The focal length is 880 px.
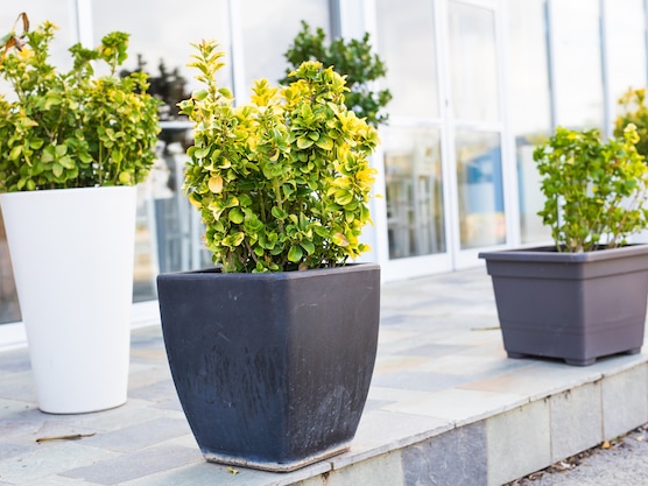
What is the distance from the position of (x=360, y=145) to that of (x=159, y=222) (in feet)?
9.65

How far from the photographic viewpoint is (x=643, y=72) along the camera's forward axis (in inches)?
356

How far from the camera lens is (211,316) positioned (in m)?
1.77

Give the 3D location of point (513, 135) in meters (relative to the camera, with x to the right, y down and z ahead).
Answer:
(1.52, -0.86, 7.08)

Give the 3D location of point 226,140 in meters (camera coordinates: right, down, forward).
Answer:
(-0.20, -0.21, 1.79)

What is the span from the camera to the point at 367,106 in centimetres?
474

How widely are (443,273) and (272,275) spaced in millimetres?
4806

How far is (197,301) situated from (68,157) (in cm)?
90

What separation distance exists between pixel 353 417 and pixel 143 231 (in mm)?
2915

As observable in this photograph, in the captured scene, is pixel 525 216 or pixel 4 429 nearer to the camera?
pixel 4 429

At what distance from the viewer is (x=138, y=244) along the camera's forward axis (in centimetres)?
455

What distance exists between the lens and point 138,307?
14.6 feet

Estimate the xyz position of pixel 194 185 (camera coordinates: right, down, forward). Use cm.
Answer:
(-27, -12, 184)

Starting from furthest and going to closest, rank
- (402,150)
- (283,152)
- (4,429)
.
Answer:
(402,150) → (4,429) → (283,152)

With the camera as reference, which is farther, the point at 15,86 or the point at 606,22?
the point at 606,22

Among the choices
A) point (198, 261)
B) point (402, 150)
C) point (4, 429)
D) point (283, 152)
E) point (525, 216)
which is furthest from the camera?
point (525, 216)

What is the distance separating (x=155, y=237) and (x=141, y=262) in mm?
161

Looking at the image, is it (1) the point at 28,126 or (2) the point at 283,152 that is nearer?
(2) the point at 283,152

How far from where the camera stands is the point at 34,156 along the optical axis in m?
2.49

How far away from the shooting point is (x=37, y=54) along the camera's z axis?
2530 millimetres

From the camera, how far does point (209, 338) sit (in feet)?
5.83

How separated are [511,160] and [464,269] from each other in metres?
1.08

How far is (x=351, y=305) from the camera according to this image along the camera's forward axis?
1817mm
